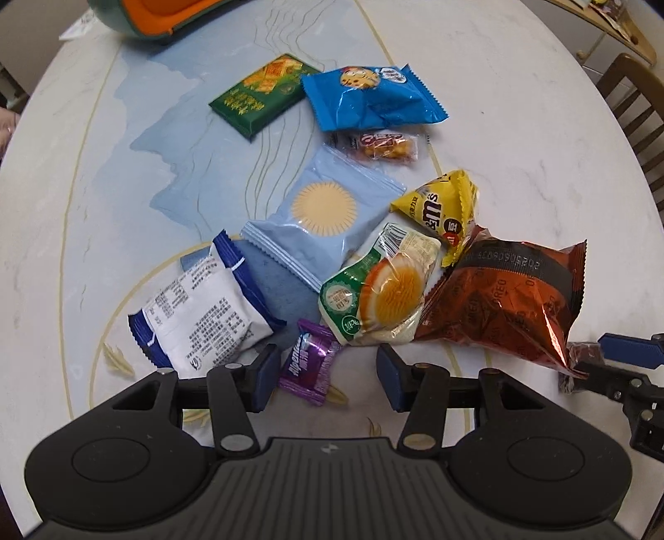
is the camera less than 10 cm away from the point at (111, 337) No.
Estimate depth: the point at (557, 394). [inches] 6.4
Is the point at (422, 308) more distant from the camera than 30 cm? No.
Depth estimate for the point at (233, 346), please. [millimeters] 153
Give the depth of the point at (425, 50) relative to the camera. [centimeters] 22.9
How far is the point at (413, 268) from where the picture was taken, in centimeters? 14.8
